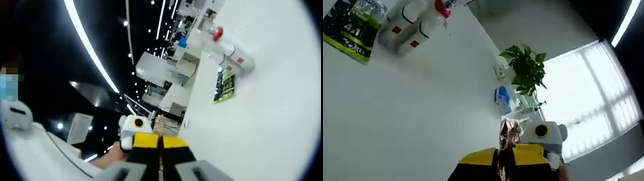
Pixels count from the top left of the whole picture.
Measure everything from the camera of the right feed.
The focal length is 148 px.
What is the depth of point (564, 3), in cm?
272.5
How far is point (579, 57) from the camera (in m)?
2.357
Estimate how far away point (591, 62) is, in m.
2.269
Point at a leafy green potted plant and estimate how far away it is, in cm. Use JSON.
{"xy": [526, 66], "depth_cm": 100.2}
